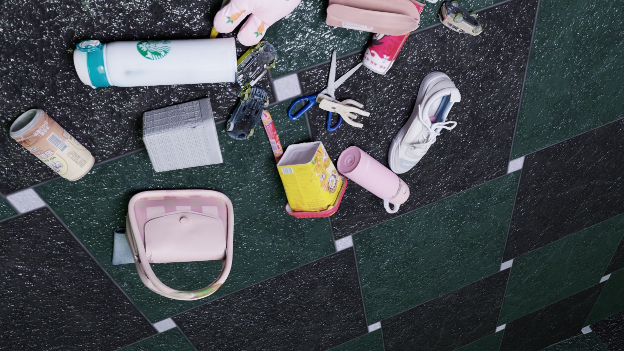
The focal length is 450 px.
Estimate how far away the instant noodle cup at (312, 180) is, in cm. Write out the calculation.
Opposite edges: (313, 141), (313, 217)
Actual size parallel to the image plane ≈ 15.1 cm
Size in pixels = 217 - 141 = 76 px
Depth = focal length · actual size / size in pixels = 450 · 15.1 / 76 = 89.4 cm
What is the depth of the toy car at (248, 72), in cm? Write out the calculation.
Opposite edges: (272, 44), (229, 91)
Actual size parallel to the image plane ≈ 10.6 cm
Size in pixels = √((272 - 229)² + (91 - 44)²) = 64 px
Depth = focal length · actual size / size in pixels = 450 · 10.6 / 64 = 74.5 cm
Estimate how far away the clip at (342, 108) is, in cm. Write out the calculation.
Opposite edges: (316, 99), (363, 125)
Actual size parallel to the image plane ≈ 10.3 cm
Size in pixels = √((363 - 316)² + (125 - 99)²) = 54 px
Depth = focal length · actual size / size in pixels = 450 · 10.3 / 54 = 85.8 cm
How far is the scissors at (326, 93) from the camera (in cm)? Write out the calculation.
Opposite edges: (287, 113), (369, 113)
Actual size parallel to the image plane ≈ 15.4 cm
Size in pixels = 369 - 287 = 82 px
Depth = focal length · actual size / size in pixels = 450 · 15.4 / 82 = 84.5 cm
